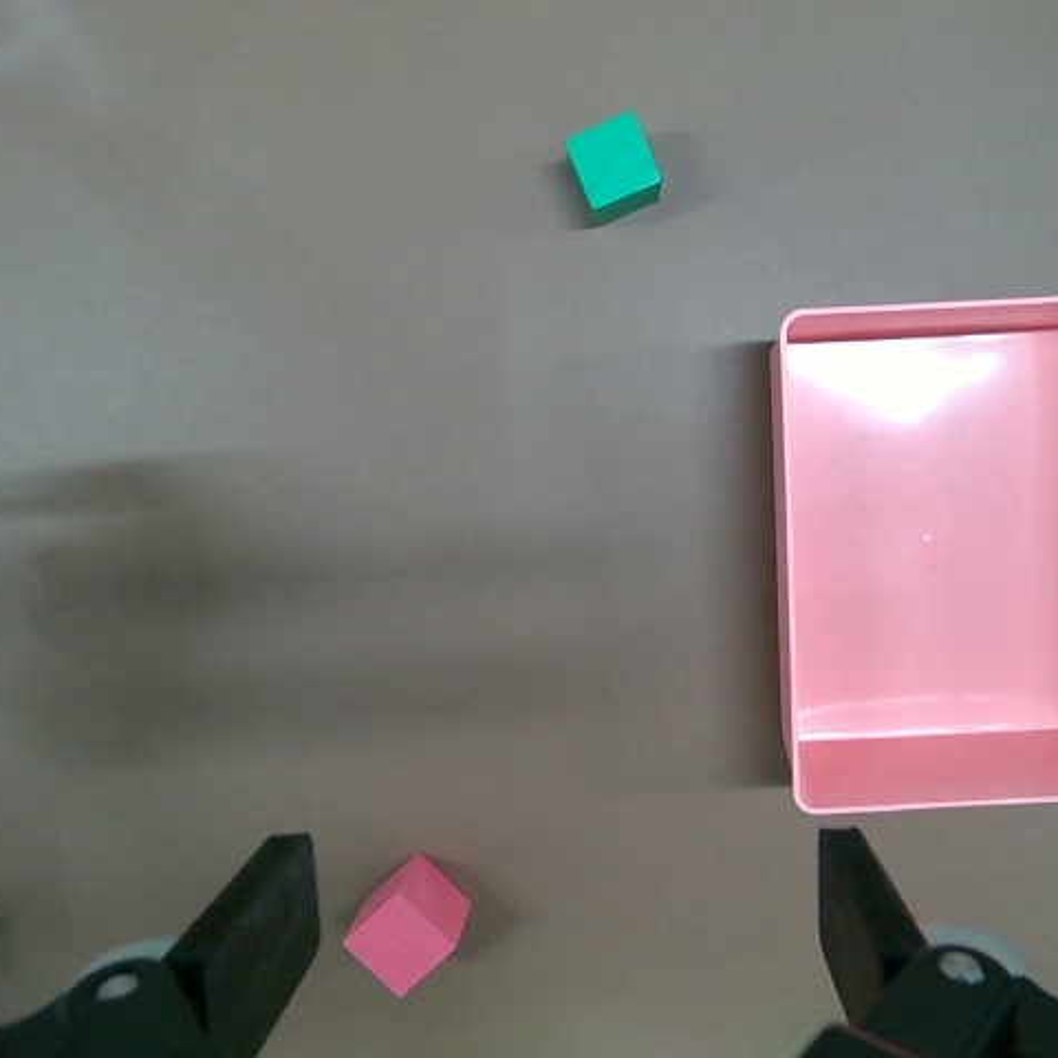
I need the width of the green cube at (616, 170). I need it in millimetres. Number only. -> 49
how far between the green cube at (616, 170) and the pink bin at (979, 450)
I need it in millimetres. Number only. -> 325
